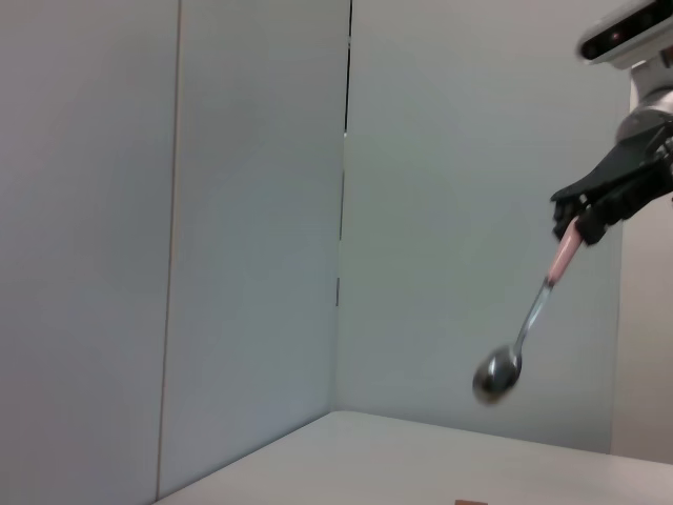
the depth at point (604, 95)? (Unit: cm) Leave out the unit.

86.6

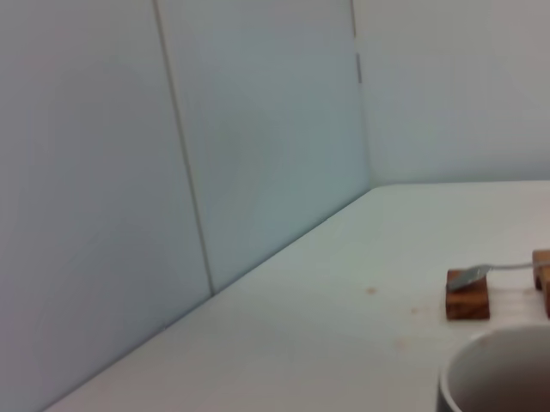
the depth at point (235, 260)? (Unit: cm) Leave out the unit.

54.5

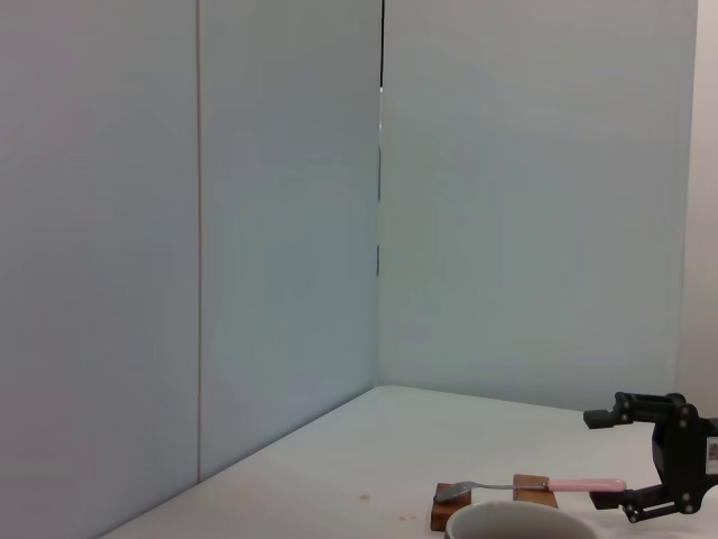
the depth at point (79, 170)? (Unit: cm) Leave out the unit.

50.2

